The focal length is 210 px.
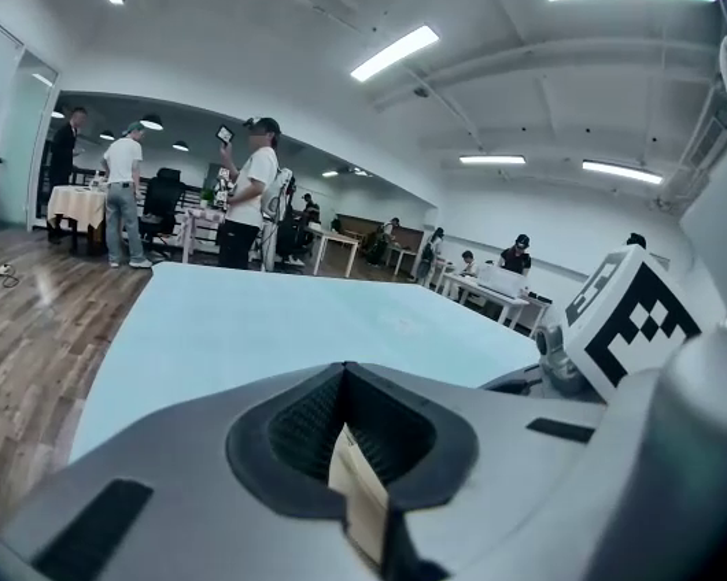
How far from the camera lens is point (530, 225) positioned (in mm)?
3601

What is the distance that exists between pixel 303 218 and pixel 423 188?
2.97 metres

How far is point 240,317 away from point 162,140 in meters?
7.17

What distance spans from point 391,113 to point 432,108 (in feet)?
2.77

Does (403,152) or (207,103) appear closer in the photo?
(207,103)

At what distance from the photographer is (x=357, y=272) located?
4203mm

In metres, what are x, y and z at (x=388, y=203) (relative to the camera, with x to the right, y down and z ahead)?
(0.731, -2.368, 5.356)

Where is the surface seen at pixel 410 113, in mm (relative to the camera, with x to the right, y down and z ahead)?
(979, -3257, 3025)

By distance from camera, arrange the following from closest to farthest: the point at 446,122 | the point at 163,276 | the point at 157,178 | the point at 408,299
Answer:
the point at 163,276, the point at 408,299, the point at 157,178, the point at 446,122

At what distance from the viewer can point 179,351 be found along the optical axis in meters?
0.22

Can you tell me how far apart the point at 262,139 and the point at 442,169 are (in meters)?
4.82

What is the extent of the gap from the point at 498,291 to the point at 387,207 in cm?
416.7

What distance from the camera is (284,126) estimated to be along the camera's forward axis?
2.39 m

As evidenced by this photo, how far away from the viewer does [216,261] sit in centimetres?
235.1

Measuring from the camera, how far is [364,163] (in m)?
3.42

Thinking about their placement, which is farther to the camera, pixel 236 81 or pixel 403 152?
pixel 403 152

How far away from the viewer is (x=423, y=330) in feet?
1.86

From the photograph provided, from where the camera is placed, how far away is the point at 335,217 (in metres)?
5.84

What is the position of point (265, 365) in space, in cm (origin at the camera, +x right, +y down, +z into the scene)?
(-13.6, 10.9, 27.0)

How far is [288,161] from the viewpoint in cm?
457.1

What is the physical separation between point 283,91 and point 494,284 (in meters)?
3.83

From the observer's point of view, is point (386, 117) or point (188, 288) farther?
point (386, 117)

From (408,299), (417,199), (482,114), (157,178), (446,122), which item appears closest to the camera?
(408,299)
